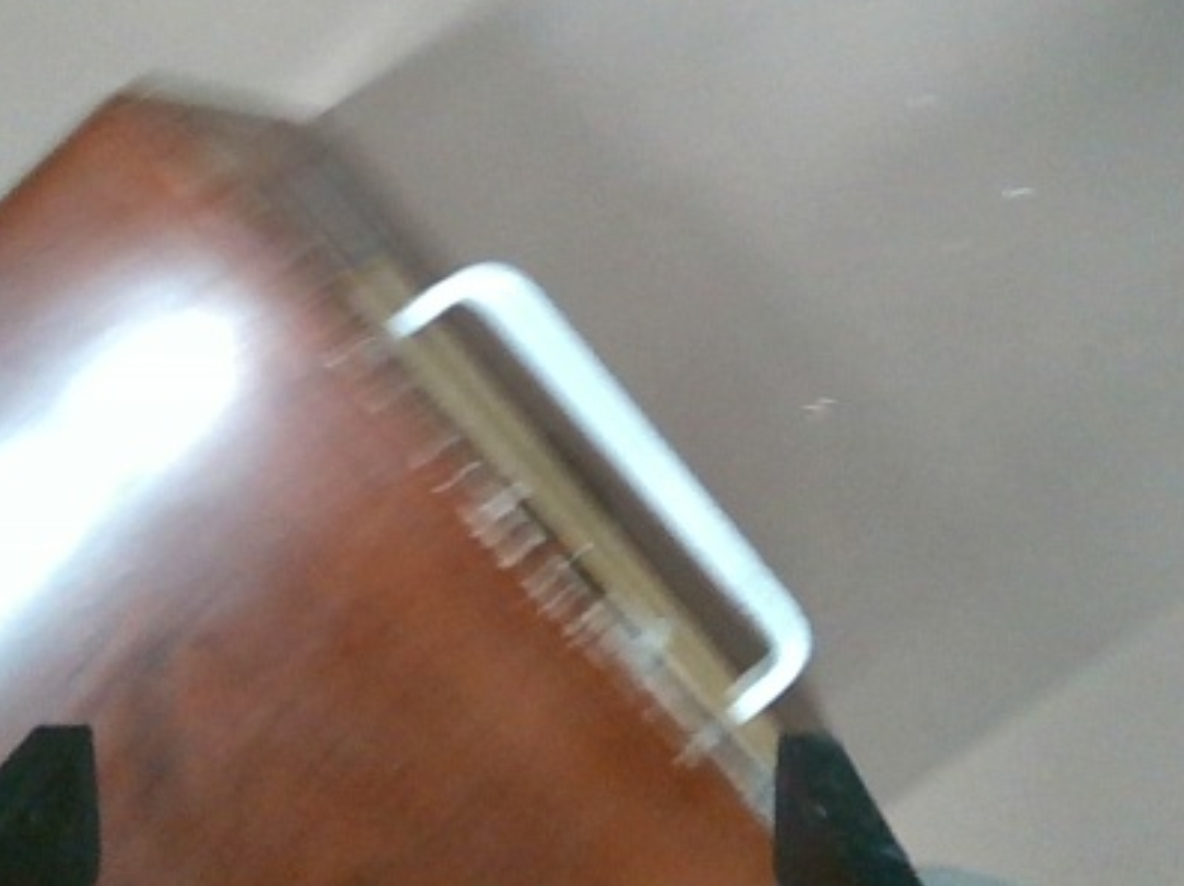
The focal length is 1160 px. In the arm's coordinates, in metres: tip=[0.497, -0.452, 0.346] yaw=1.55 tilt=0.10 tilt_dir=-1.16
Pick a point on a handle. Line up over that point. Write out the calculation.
Handle: pixel (493, 290)
Spot straight below the gripper: (516, 525)
Offset right in the picture ≈ -0.011 m
Offset up in the picture ≈ 0.057 m
Picture right, in the arm's axes = (cos(yaw), sin(yaw)) = (cos(1.55), sin(1.55)) = (0.021, 1.000)
Picture up, in the arm's axes = (-sin(yaw), cos(yaw)) = (-1.000, 0.021)
Move = offset right * picture right + offset up * picture up = -0.011 * (0.021, 1.000) + 0.057 * (-1.000, 0.021) = (-0.057, -0.010) m
Goal = tip + move = (0.497, -0.452) + (-0.057, -0.010) = (0.440, -0.462) m
Distance to move = sqrt((-0.057)^2 + (-0.010)^2) = 0.058 m
Already lined up (within 0.02 m)? 0.058 >= 0.02, so no
